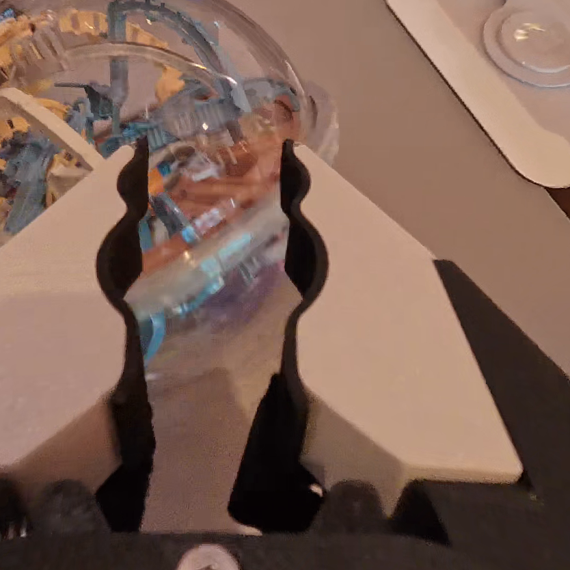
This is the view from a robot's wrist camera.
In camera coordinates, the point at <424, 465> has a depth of 7.0 centimetres.
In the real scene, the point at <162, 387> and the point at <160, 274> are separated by 18.4 centimetres, point to point.
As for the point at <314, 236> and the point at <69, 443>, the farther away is the point at <314, 236>.
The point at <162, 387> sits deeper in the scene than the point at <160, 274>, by 16.9 centimetres.
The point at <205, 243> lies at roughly 16.8 centimetres from the camera.
